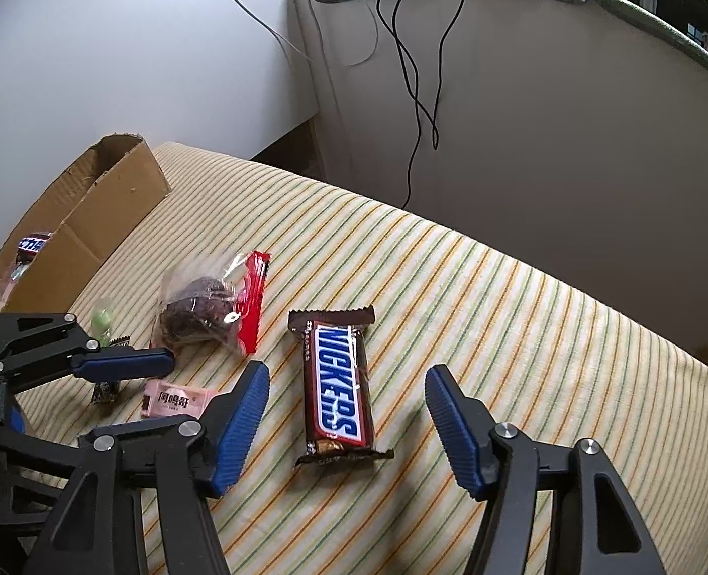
- how far away is the chocolate bar at <339, 383> from the camera in this shot
- Close to 11.9 centimeters.
- Please tell me the depth of the cardboard box at <90, 234> as seen from the camera.
- 18.5 centimeters.
- Camera distance of the green sweet at <102, 318>?
- About 16.1 centimeters.
- Who's farther from the camera here, the small dark wrapper at <106, 391> or the spot at pixel <512, 165>?
- The more distant is the spot at pixel <512, 165>.
- Ranking the striped tabletop at <517, 334> and the spot at pixel <368, 431> by distance from the camera, which comes out farther?
- The farther one is the striped tabletop at <517, 334>.
- What's the depth of the spot at pixel <299, 355> in this frame?
- I'd estimate 14.8 centimeters.
- the spot at pixel <158, 120> further from lens than the spot at pixel <290, 178>
(yes/no)
- Yes
